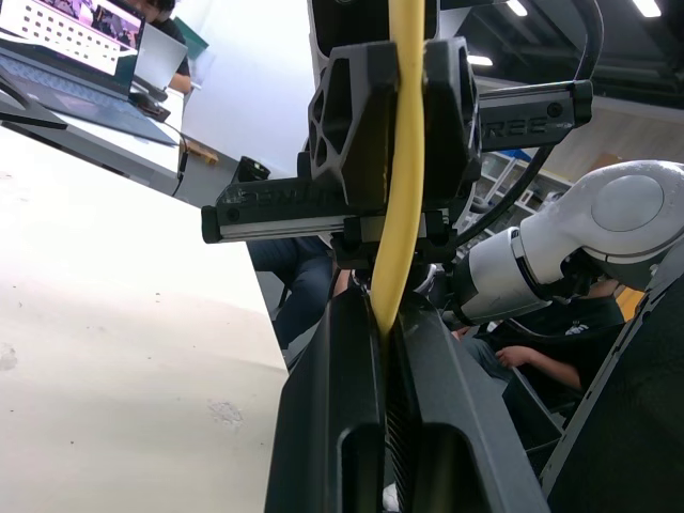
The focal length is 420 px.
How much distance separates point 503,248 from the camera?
30.4cm

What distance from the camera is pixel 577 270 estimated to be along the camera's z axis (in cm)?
27.2

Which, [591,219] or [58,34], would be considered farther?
[58,34]

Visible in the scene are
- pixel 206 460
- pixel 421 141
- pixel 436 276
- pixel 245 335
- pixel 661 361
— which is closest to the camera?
pixel 421 141

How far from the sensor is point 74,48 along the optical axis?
2.865ft

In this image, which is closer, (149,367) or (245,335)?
(149,367)

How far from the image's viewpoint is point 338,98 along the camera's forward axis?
0.081 m

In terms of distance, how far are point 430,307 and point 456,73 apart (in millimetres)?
41

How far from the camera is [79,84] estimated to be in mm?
888

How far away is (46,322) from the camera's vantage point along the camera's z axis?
0.945 ft

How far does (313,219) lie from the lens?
0.135 metres

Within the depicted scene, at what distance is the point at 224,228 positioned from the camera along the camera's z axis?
0.139m

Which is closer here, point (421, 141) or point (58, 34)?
point (421, 141)

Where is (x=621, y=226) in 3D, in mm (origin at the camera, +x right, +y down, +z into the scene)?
(165, -17, 246)

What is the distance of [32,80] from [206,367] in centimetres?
77.3

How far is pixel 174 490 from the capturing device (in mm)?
237

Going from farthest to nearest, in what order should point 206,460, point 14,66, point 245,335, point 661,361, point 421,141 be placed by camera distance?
point 14,66 → point 245,335 → point 206,460 → point 661,361 → point 421,141

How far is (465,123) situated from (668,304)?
20.6 cm

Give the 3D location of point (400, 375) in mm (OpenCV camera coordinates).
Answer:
(9, 19, 65)

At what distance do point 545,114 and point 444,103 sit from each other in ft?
0.297

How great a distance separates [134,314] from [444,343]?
34.3 cm

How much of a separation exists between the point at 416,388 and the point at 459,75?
5.1cm

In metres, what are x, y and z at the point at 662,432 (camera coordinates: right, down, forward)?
(0.155, 0.086, 0.201)
